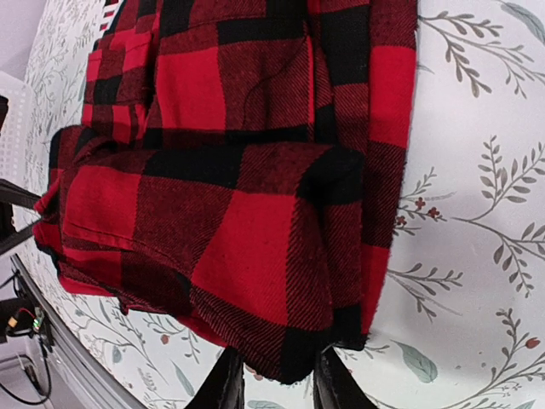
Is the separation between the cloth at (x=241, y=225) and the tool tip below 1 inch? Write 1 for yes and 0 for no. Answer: 0
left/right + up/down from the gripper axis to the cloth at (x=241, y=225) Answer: 0.011 m to the left, then 0.043 m up
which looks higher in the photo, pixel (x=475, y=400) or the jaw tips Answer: the jaw tips
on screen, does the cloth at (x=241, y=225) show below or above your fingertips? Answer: above
